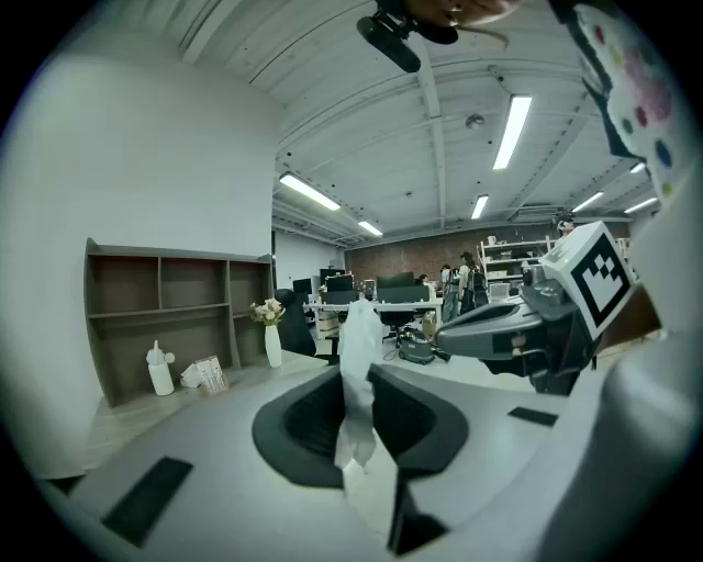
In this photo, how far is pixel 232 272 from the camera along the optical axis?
795 millimetres

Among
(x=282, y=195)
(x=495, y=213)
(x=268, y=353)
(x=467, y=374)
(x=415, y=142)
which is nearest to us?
(x=268, y=353)

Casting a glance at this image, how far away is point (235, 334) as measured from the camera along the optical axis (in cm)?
77.6

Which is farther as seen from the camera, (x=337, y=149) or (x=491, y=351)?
(x=337, y=149)

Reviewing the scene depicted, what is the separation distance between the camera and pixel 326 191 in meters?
2.991

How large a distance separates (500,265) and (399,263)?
3.073m

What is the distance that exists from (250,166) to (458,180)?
346.1 centimetres

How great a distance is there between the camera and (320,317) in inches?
141.82

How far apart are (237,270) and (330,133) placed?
1.985m

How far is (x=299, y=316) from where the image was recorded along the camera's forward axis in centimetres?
156.0

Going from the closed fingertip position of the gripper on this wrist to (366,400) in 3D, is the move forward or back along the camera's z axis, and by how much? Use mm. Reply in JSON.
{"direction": "back", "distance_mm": 20}

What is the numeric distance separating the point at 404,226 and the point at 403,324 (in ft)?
11.438

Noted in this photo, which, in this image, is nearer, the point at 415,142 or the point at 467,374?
the point at 467,374

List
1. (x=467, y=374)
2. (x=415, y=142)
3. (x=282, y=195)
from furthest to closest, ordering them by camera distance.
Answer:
(x=282, y=195) > (x=415, y=142) > (x=467, y=374)

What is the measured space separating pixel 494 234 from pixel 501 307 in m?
6.076

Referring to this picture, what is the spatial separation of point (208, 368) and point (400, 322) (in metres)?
2.769

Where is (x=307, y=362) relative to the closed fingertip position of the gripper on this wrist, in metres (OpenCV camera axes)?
(-0.233, 0.368, 0.660)

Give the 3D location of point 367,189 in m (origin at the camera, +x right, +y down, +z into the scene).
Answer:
(0.327, -1.823, 3.004)

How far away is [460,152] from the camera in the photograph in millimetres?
1824

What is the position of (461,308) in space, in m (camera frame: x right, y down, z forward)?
(2.097, 0.540, 2.731)

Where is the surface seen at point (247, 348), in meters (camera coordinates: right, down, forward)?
(-0.604, 0.399, 0.825)

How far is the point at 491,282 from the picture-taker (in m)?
3.670

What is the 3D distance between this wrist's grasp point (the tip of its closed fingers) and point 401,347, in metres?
2.454

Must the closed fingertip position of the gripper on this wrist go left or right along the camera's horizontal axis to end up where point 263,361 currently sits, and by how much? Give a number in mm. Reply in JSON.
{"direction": "left", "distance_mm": 487}

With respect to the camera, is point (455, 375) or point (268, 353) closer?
point (268, 353)

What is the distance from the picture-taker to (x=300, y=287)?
157.55 inches

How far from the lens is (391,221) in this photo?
468.2cm
